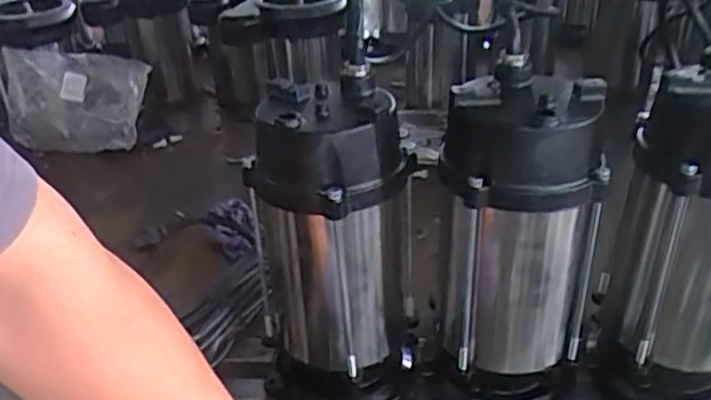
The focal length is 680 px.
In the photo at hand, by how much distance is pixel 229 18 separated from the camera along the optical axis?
106.5 cm

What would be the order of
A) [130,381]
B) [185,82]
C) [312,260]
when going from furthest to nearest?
[185,82]
[312,260]
[130,381]

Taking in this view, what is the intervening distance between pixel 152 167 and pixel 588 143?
0.855 meters

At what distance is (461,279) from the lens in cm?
58.1

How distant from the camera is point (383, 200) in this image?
1.778 feet

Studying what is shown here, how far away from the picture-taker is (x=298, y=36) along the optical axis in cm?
115.0

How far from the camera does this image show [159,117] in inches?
50.87

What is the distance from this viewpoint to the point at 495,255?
548 mm

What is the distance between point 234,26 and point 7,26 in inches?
15.28

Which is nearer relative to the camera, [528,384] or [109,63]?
[528,384]

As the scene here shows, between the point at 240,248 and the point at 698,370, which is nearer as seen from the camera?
the point at 698,370

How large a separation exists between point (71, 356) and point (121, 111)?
0.921 m

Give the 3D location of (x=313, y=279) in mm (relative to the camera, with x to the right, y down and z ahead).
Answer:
(-36, 68, 581)

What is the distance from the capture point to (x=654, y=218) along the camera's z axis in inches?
22.05

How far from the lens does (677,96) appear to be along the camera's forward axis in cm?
51.9

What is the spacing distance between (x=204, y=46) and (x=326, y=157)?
1177mm

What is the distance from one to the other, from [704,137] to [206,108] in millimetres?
1087

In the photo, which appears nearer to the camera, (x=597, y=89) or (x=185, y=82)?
(x=597, y=89)

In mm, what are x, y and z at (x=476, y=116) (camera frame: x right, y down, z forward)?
(93, -65, 529)

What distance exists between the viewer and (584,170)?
504 millimetres

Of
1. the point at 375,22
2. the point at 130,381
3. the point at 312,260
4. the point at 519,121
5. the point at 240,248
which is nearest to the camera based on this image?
the point at 130,381

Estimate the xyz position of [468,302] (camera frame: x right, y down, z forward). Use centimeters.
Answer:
(9.6, 8.8, 58.6)

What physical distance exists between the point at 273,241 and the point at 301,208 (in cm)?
8.6
